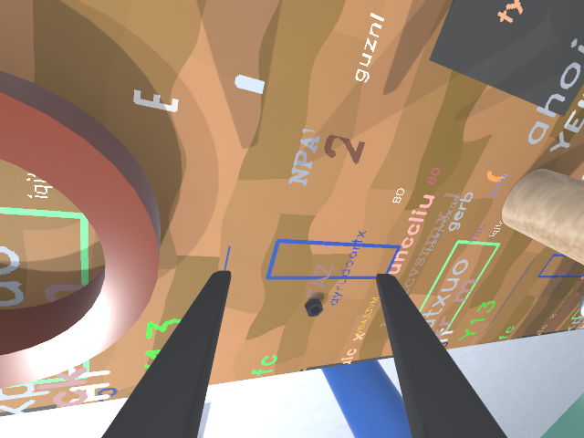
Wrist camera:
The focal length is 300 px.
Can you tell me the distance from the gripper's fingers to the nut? Estimated at 8.9 centimeters.
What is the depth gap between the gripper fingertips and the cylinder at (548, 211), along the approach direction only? Approximately 7.7 centimeters.
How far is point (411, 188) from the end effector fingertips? Close to 9.7 centimeters.
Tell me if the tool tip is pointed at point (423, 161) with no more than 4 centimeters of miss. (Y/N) N.
